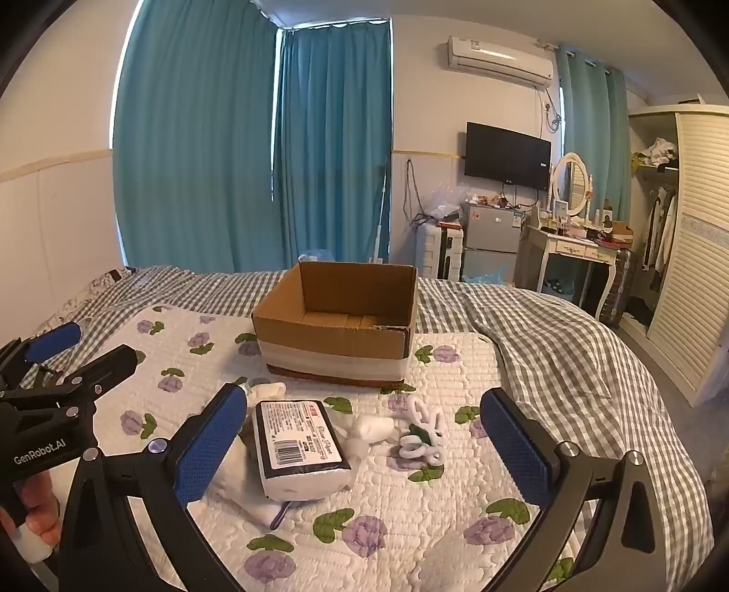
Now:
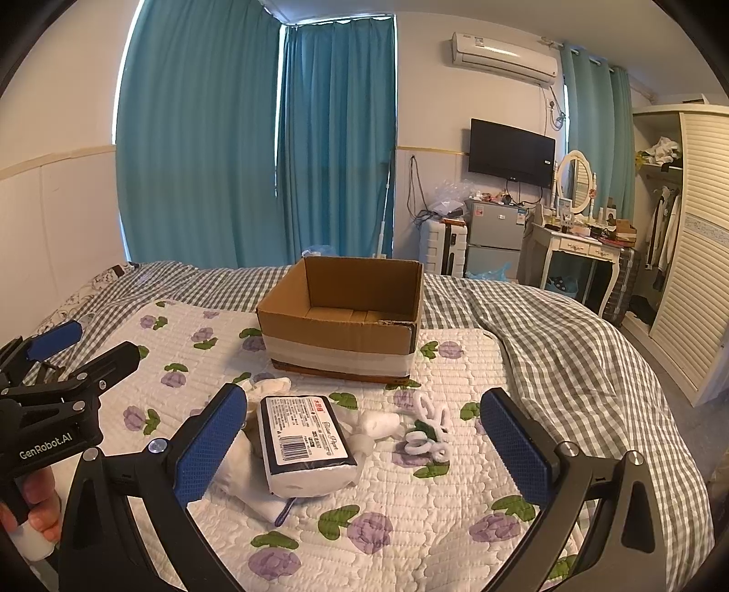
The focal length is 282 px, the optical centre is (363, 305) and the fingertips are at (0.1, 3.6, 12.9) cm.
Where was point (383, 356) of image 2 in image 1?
[378, 360]
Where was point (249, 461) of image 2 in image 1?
[244, 464]
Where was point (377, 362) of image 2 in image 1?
[372, 366]
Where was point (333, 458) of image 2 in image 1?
[327, 462]
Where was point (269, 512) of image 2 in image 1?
[265, 515]
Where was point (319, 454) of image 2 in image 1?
[313, 458]
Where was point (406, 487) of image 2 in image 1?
[400, 491]
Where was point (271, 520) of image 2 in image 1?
[266, 524]
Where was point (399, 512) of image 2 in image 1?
[393, 515]
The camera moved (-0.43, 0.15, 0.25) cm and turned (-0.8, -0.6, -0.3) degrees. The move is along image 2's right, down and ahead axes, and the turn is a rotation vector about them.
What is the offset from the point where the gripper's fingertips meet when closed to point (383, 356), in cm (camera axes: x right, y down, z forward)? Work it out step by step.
In image 1: (378, 360)
Lens distortion: small
Without the rotation = (378, 360) rotated by (0.8, 0.6, 0.3) degrees = (381, 356)
Disparity in x = 381 - 383 = -2 px, too small to triangulate
Depth by eye ≈ 36.2 cm
Right of the camera = (x - centre x) × depth / focal length = (383 - 363) × 36.2 / 282 = 2.6 cm
Down from the camera = (y - centre y) × depth / focal length = (356 - 305) × 36.2 / 282 = 6.5 cm
Offset = (right, down, depth) - fingertips = (2.6, 6.5, 36.2) - (0.1, 3.6, 12.9) = (2.5, 2.9, 23.3) cm
Between the fingers? no
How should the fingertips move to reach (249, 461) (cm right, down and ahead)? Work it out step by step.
In image 1: (244, 464)
Lens distortion: too large to triangulate
Depth by eye ≈ 24.1 cm
Right of the camera ≈ -11.7 cm
Down from the camera ≈ 16.0 cm
Offset = (right, down, depth) - fingertips = (-11.7, 16.0, 24.1) - (0.1, 3.6, 12.9) = (-11.8, 12.4, 11.2) cm
Between the fingers? no
